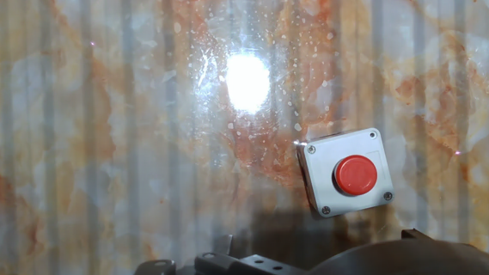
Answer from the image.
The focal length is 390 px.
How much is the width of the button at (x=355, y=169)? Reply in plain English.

A grasp on the button at (x=355, y=169) requires a jaw opening of about 35mm.

